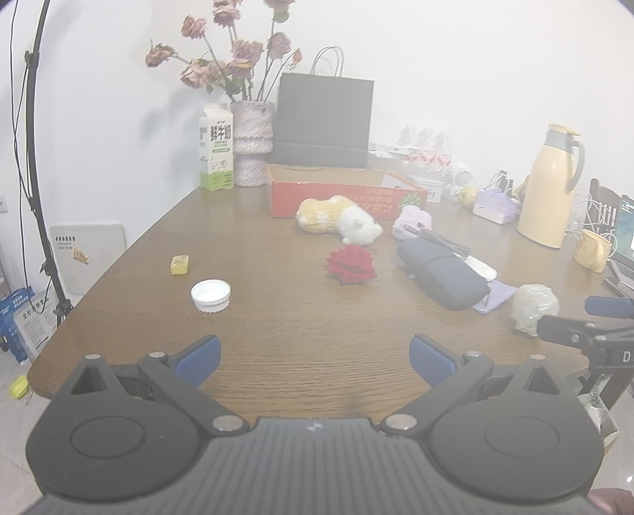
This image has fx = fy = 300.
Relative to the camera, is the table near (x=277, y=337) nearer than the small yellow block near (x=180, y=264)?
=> Yes
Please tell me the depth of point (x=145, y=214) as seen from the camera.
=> Around 35.6 inches
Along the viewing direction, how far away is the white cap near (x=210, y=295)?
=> Around 11.1 inches
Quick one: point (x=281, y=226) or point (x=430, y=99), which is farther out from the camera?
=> Point (x=430, y=99)
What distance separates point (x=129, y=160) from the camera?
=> Around 32.0 inches
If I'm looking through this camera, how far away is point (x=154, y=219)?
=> Around 36.1 inches
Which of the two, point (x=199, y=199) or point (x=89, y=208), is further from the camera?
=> Point (x=89, y=208)
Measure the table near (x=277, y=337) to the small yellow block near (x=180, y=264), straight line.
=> Around 6.6 inches
